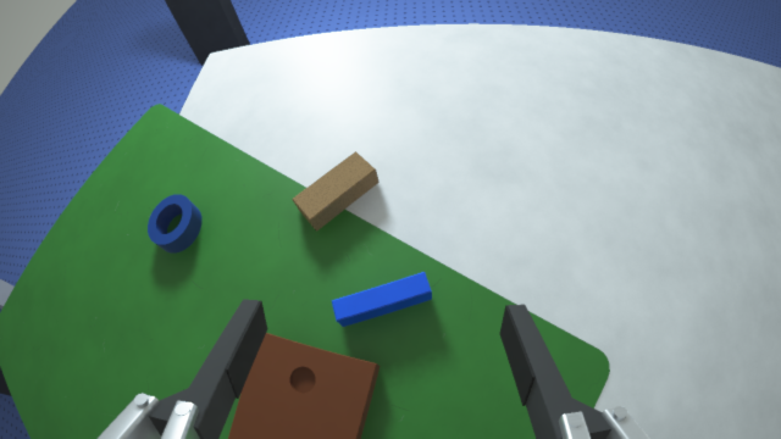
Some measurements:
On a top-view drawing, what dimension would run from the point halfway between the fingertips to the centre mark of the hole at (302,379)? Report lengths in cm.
7.2 centimetres
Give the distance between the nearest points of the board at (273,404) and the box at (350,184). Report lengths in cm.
9.2 centimetres
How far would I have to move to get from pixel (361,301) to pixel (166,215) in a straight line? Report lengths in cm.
21.8 centimetres
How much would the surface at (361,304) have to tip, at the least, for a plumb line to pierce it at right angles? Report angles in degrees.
1 degree
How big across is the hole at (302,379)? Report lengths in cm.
1.9 centimetres
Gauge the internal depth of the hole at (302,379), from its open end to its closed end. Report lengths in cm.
0.5 centimetres
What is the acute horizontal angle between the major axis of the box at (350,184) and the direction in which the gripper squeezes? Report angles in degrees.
42 degrees
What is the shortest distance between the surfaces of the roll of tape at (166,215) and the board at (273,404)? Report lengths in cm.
12.2 centimetres
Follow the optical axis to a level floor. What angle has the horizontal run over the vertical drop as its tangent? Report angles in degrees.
29 degrees
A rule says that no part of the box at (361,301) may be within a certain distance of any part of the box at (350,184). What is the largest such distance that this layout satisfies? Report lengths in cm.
6.8 centimetres
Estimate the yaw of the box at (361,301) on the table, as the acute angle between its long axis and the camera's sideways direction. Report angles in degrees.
16 degrees
